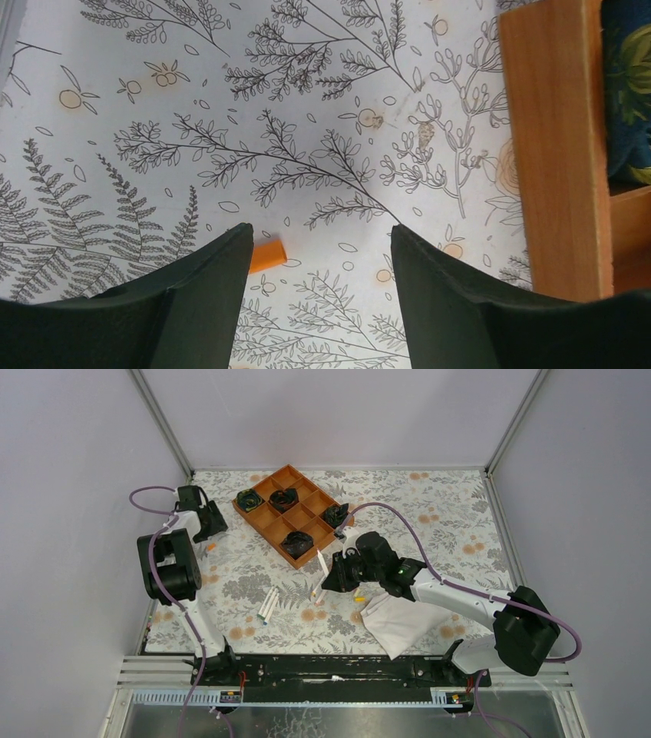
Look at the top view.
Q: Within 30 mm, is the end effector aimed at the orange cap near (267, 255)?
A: nope
